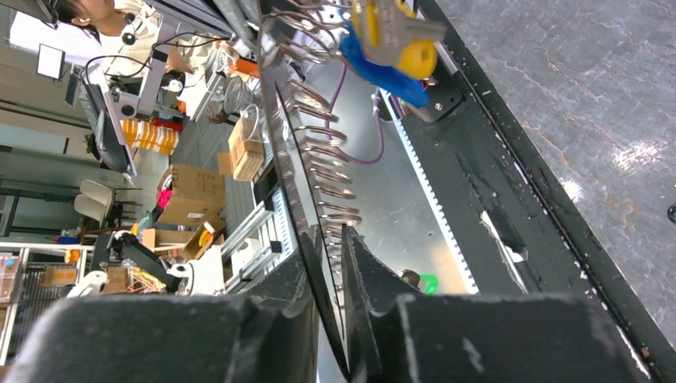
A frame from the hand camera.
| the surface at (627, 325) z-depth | 12.6 in. |
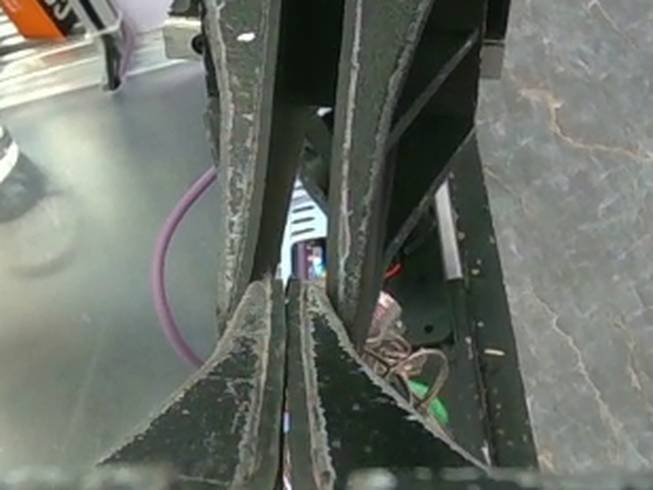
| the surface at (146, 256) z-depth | 28.2 in. |
